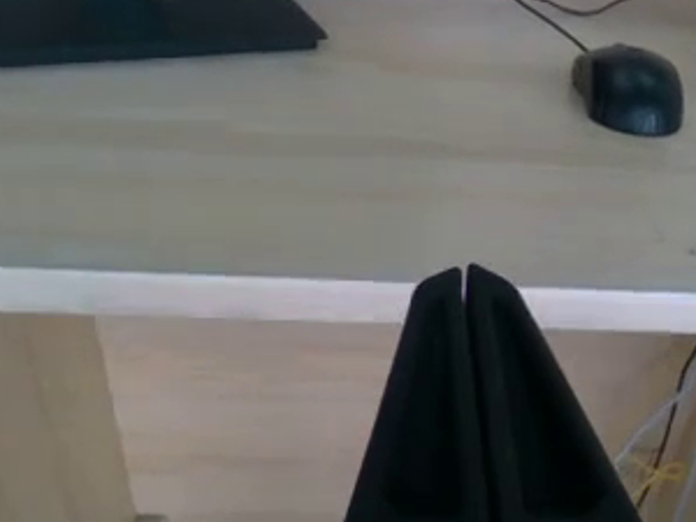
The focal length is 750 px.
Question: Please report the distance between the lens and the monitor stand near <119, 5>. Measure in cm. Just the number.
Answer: 47.2

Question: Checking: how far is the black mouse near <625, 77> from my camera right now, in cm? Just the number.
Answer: 40.8

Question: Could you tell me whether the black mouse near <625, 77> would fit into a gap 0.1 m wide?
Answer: Yes

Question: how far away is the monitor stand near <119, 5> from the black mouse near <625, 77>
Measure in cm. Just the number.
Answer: 31.4

